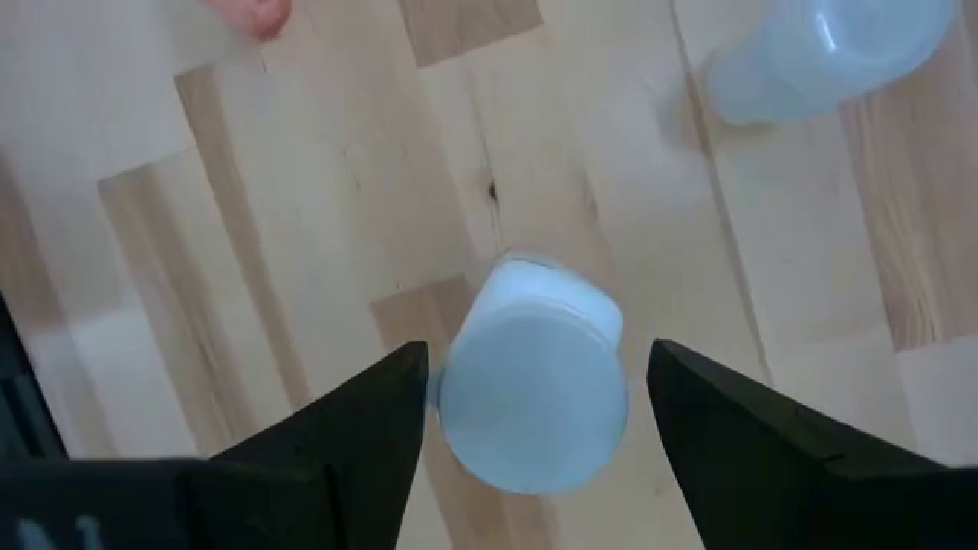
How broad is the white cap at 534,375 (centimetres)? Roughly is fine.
Approximately 4 centimetres.

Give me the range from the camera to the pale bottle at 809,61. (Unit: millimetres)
I'd estimate 115 millimetres.

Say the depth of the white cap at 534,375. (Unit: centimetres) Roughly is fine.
The white cap at 534,375 sits about 10 centimetres away.

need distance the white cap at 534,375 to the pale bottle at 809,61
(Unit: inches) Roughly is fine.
Estimated: 4 inches.

